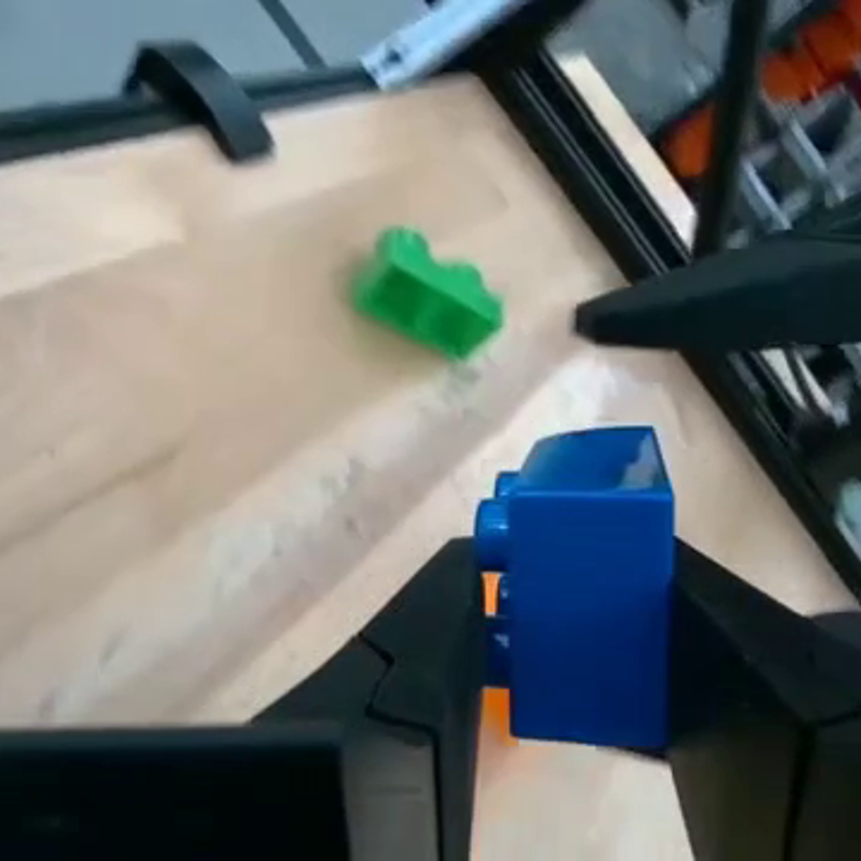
Input: In the camera view, which horizontal direction from the green brick at (424,295) is the gripper in?
Output: right
Input: Work out the camera-relative left/right, up/down and forward/back move that takes the big blue brick at (572,524) to the spot where the green brick at (424,295) is. I need it in cm.
Output: left: 3.7 cm, up: 7.3 cm, forward: 25.5 cm
